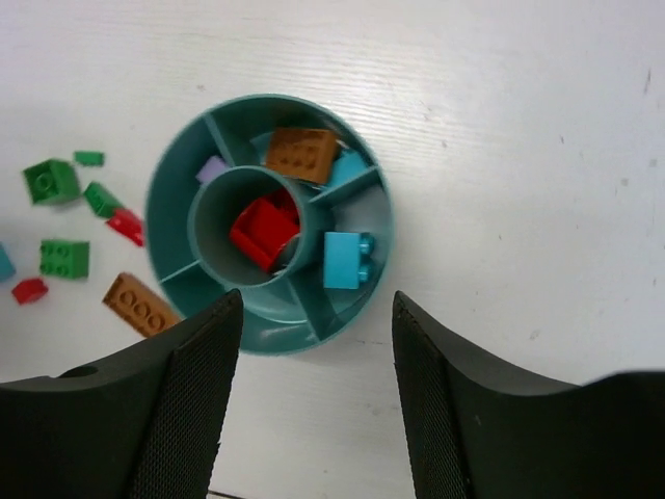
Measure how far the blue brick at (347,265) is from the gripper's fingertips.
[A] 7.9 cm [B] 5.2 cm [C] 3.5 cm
A
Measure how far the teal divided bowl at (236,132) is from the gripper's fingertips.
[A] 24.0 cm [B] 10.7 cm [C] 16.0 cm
C
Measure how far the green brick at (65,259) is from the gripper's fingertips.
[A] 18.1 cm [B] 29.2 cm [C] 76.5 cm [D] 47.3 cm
B
